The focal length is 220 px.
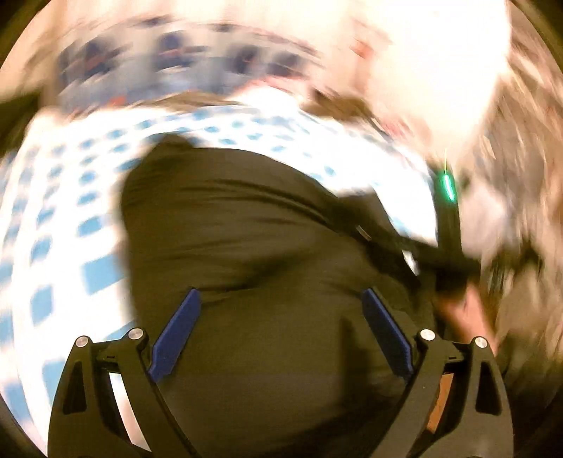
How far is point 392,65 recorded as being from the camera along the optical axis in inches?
40.71

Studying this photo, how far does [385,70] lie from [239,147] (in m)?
1.331

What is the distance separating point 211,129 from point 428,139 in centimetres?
129.4

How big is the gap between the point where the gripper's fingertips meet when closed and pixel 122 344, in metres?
0.094

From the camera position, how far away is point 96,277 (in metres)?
0.219

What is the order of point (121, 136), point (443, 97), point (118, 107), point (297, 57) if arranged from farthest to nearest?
point (297, 57)
point (443, 97)
point (118, 107)
point (121, 136)

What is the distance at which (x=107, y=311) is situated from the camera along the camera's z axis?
0.193 m

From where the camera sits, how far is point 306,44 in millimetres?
1086

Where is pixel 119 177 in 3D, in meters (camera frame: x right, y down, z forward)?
(-0.363, -0.121, 0.386)

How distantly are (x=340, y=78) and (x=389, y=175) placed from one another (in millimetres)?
1258

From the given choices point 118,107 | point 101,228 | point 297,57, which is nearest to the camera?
point 101,228

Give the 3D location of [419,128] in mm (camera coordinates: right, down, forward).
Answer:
(924, -669, 1097)

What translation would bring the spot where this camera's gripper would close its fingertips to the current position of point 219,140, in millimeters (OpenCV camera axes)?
(-184, -313, 483)

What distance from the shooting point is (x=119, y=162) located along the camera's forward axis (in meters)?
0.422

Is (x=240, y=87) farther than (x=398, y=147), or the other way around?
(x=240, y=87)

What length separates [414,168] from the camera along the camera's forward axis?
71.4cm

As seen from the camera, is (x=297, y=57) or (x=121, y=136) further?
(x=297, y=57)

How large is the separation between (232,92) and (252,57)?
25.8 cm

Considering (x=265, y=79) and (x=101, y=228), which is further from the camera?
(x=265, y=79)

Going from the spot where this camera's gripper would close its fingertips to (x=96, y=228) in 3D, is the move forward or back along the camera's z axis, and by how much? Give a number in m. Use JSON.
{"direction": "forward", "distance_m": 0.143}

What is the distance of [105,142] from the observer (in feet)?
1.487

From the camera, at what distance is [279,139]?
0.723m

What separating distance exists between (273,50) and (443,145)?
3.994 feet

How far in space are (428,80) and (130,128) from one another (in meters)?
1.632

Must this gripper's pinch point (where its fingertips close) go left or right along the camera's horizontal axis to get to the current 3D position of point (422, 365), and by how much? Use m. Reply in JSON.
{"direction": "right", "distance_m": 0.047}

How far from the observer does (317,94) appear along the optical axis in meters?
1.281

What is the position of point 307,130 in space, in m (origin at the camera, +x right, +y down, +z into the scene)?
(0.121, -0.438, 0.879)
